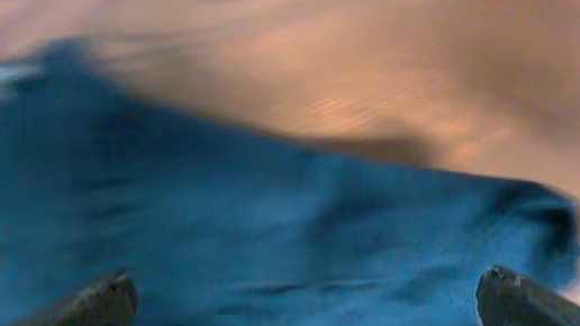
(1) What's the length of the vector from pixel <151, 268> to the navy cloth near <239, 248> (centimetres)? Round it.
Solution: 6cm.
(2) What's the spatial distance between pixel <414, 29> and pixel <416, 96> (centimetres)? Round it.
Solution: 7cm.
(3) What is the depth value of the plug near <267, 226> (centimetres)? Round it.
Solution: No plug in view, so I can't say.
